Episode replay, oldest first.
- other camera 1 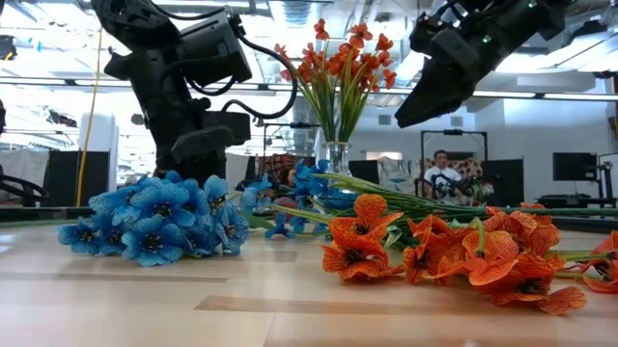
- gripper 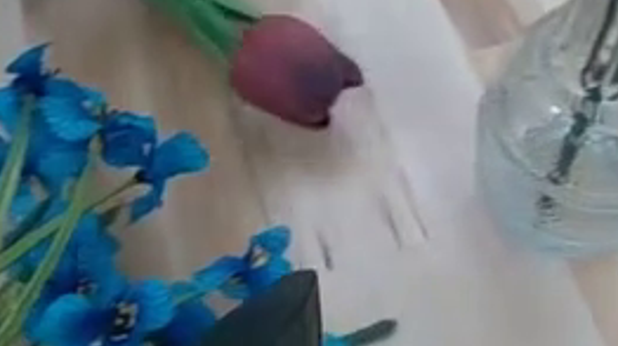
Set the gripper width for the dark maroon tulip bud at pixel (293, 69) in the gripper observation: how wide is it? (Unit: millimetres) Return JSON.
{"result_mm": 44}
